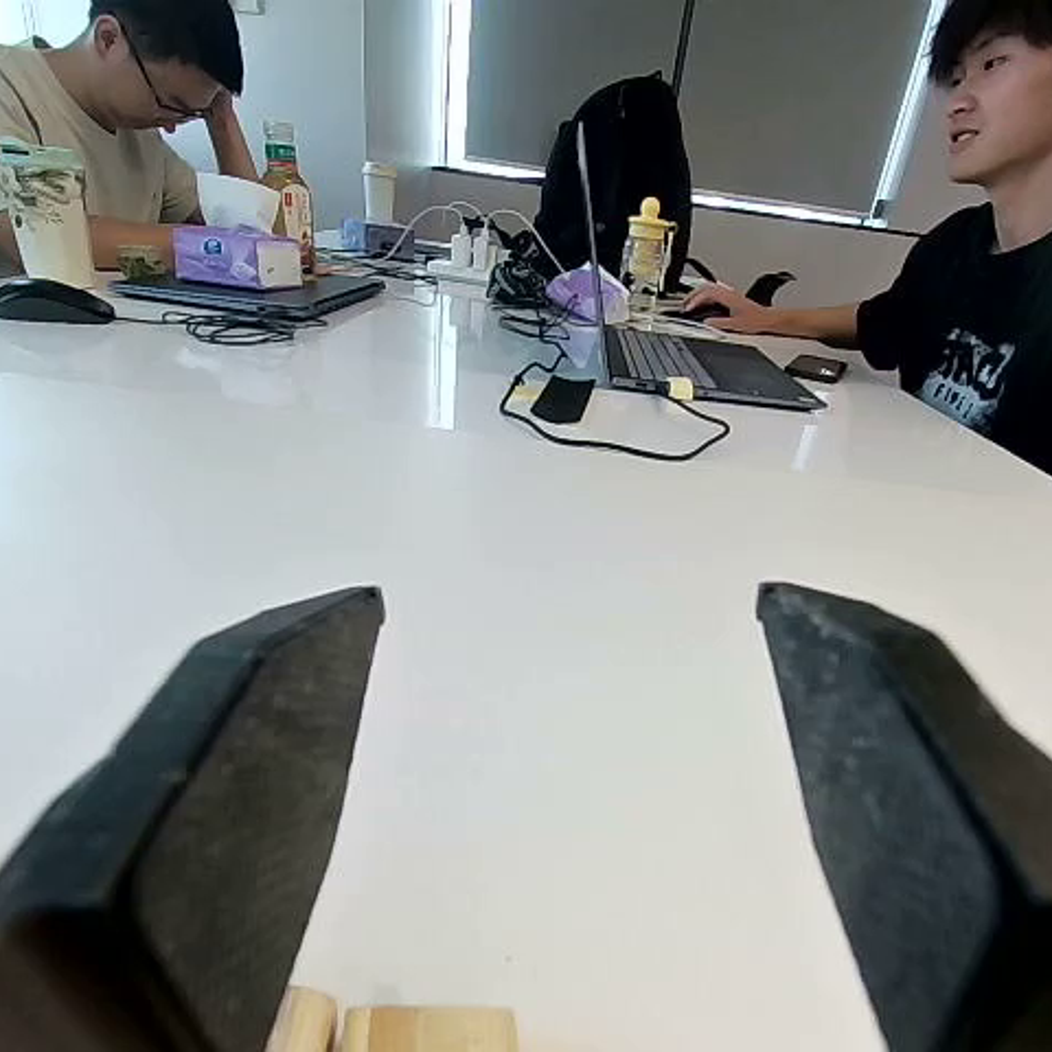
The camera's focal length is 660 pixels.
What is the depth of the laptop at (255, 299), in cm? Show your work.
Physical size ~ 27.9 cm
Edge pixels: (141, 299), (369, 299)
Apparent size = 369 - 141 = 228 px
Distance = focal length * physical size / apparent size = 660 * 27.9 / 228 = 80.8 cm
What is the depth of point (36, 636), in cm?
25.3
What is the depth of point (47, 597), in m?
0.275
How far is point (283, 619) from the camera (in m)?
0.079
